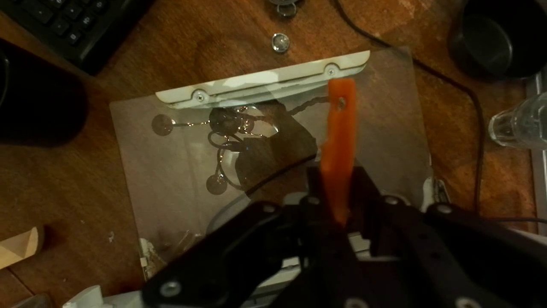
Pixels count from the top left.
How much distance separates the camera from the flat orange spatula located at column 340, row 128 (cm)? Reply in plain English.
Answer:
From where the picture was taken, the flat orange spatula located at column 340, row 128 is about 14.7 centimetres away.
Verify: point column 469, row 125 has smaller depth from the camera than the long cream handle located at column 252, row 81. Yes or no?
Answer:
No
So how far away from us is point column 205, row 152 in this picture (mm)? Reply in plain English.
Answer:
The camera is separated from point column 205, row 152 by 310 millimetres.
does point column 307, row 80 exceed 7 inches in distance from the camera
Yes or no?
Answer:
Yes
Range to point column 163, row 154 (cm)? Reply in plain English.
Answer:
Measured from the camera, point column 163, row 154 is 30.3 centimetres away.
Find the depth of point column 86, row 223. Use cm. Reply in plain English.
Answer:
Point column 86, row 223 is at a depth of 30.5 centimetres.
